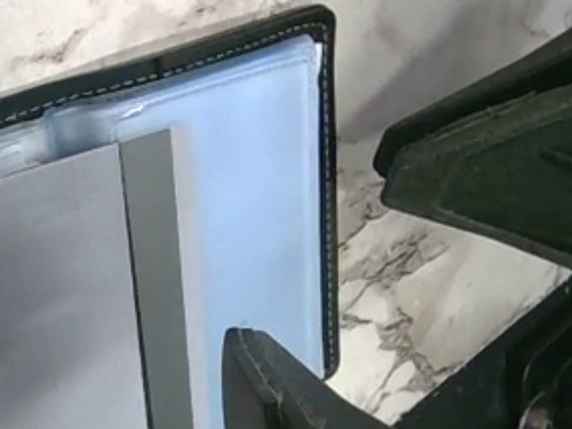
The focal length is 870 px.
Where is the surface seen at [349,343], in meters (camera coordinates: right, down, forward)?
(0.018, 0.039, 0.271)

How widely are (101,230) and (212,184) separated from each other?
0.104ft

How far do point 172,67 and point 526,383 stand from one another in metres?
0.240

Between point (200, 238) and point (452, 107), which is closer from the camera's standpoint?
point (200, 238)

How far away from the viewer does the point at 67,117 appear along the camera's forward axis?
0.532ft

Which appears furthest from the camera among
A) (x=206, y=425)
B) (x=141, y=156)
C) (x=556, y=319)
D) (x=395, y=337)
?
(x=556, y=319)

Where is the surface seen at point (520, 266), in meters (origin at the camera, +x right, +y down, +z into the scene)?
(0.087, 0.020, 0.353)

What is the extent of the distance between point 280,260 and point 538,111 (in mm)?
67

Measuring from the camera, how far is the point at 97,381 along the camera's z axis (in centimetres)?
17.8

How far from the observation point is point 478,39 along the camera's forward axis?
28.4 cm

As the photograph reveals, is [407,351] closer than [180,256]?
No

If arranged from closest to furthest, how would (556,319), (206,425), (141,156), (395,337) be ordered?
1. (141,156)
2. (206,425)
3. (395,337)
4. (556,319)

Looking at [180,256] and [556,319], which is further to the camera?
[556,319]

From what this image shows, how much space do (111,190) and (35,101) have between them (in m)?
0.024

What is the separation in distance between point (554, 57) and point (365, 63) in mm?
47

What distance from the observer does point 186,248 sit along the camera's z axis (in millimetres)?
191

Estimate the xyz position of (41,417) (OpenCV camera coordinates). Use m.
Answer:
(-0.049, 0.041, 0.168)

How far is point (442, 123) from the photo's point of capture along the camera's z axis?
0.224m

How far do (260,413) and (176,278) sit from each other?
0.078 meters

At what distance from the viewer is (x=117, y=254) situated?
0.175 meters

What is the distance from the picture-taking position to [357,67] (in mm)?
239

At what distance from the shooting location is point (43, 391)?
0.167 meters

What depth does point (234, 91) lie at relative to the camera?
0.194 metres
